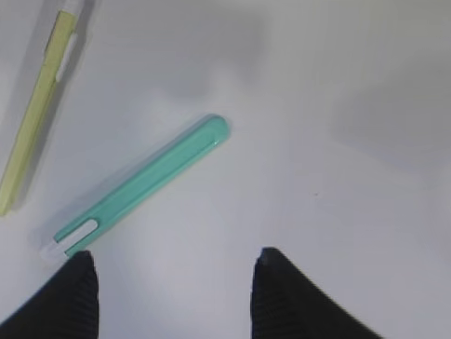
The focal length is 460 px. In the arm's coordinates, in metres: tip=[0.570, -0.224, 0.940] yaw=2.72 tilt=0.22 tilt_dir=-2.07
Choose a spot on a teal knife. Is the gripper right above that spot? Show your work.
Teal knife: pixel (142, 185)
Where the gripper would land: (163, 160)
Gap right in the image ≈ -0.011 m
Gap up in the image ≈ -0.014 m
Image right, in the arm's axes = (cos(yaw), sin(yaw)) = (cos(2.72), sin(2.72)) = (-0.912, 0.409)
Image up, in the arm's axes = (-sin(yaw), cos(yaw)) = (-0.409, -0.912)
Move = gap right * image right + gap up * image up = -0.011 * (-0.912, 0.409) + (-0.014) * (-0.409, -0.912) = (0.016, 0.008) m
Target = tip + move = (0.570, -0.224) + (0.016, 0.008) = (0.586, -0.216) m
Distance to move = sqrt(0.016^2 + 0.008^2) = 0.018 m
Lined up (within 0.02 m)? 0.018 < 0.02, so yes
